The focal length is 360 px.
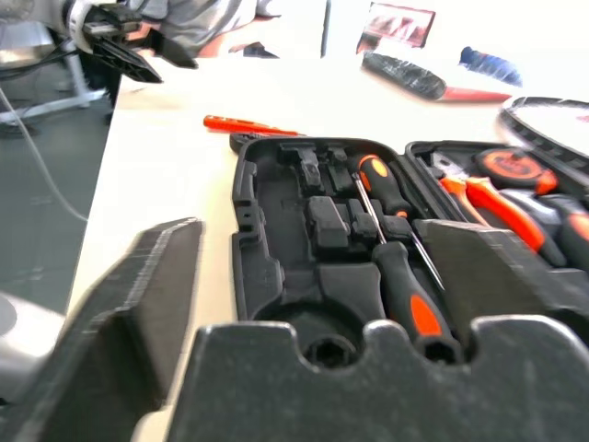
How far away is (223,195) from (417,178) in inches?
6.18

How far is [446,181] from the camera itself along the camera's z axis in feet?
0.946

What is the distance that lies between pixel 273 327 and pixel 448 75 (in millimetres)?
607

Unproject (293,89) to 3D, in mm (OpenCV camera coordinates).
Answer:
(4, -201, 565)

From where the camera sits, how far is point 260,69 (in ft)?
2.140

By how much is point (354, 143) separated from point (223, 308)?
20.1cm

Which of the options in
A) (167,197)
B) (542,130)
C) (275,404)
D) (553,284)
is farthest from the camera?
(542,130)

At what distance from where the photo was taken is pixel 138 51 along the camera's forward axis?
472 millimetres

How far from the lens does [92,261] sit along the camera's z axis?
22.6 centimetres

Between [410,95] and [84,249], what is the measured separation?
1.755 ft

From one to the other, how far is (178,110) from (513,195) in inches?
14.53

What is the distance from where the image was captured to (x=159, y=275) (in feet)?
0.231

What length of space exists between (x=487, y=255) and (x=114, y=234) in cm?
23.6

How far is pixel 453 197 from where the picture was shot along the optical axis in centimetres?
27.4

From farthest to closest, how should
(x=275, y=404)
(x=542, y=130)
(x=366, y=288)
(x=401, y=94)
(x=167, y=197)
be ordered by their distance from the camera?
(x=401, y=94)
(x=542, y=130)
(x=167, y=197)
(x=366, y=288)
(x=275, y=404)

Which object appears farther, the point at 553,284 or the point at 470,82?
the point at 470,82

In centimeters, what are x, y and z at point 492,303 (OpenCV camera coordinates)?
(4.1, 1.7, 7.3)

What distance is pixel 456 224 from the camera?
0.094 metres

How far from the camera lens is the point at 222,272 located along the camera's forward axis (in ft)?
0.746

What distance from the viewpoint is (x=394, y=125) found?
0.467m

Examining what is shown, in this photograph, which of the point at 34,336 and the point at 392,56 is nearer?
the point at 34,336

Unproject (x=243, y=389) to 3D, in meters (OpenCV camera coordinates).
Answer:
(-0.006, 0.021, 0.045)
